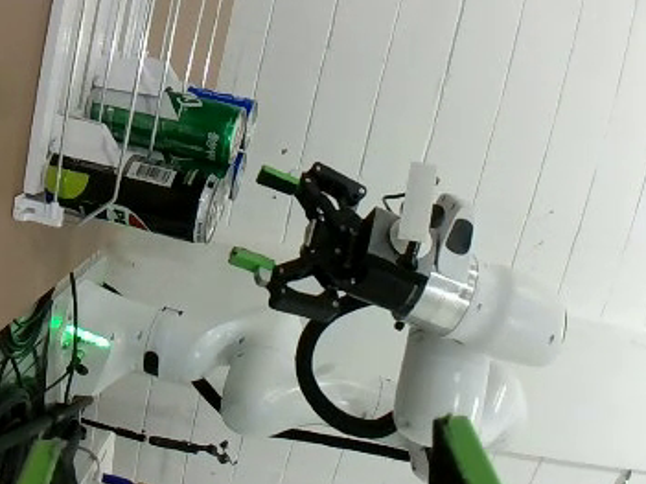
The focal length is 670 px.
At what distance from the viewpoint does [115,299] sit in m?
1.037

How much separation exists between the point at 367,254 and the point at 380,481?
2061mm

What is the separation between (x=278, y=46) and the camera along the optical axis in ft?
6.723

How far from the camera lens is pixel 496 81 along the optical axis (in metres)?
2.061

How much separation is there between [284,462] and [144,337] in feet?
5.089

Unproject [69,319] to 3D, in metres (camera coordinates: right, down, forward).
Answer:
(-0.390, 0.120, 0.974)

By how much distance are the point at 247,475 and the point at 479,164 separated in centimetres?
142.2

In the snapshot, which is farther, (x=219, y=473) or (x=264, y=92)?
(x=219, y=473)

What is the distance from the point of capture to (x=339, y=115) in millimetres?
2092

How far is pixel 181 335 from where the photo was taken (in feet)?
3.384

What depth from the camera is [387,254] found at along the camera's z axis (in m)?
0.571

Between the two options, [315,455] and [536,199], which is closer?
[536,199]

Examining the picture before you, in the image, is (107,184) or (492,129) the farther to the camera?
(492,129)

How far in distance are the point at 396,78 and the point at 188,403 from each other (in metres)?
1.353

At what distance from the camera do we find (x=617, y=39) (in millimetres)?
2014

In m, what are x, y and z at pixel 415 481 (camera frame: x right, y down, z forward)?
(0.358, 0.905, 2.413)

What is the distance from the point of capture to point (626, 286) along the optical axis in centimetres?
220.8

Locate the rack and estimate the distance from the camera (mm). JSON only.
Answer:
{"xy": [85, 65], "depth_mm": 518}
